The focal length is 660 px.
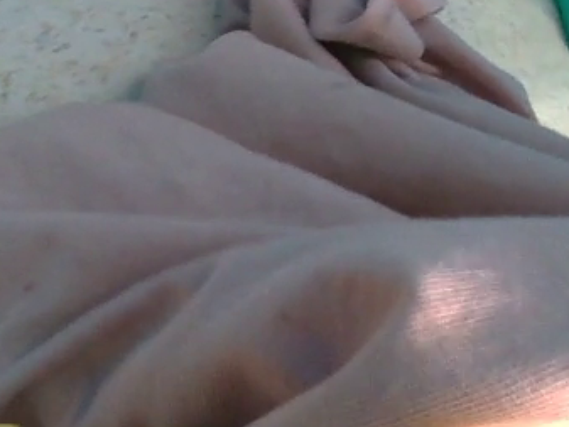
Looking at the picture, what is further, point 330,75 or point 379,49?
point 379,49

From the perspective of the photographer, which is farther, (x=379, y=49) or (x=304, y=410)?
(x=379, y=49)

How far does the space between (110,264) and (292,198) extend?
0.180 ft

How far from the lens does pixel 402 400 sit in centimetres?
9.1

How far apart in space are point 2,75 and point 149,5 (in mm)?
73

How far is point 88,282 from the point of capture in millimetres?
153

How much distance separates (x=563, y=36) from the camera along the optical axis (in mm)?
480

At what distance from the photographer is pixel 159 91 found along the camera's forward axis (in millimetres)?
244

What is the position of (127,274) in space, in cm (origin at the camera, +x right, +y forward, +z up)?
(-3.7, 15.3, -1.4)

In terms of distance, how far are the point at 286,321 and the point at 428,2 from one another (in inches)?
8.83

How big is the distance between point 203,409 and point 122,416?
2.1 centimetres

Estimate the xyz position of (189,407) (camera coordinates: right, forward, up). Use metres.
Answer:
(-0.018, 0.125, -0.037)

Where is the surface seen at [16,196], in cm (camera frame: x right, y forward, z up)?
(-7.7, 18.1, 0.5)

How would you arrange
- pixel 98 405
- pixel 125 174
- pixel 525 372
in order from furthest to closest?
pixel 125 174 > pixel 98 405 > pixel 525 372

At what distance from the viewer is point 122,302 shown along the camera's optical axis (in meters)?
0.14

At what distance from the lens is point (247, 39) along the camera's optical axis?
24.5 cm

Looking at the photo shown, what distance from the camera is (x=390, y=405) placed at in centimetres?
9.1

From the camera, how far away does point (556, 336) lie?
0.314 ft

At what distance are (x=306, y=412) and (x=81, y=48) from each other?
19.1cm

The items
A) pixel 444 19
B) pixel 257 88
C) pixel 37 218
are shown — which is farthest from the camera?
pixel 444 19

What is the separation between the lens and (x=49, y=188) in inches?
7.25
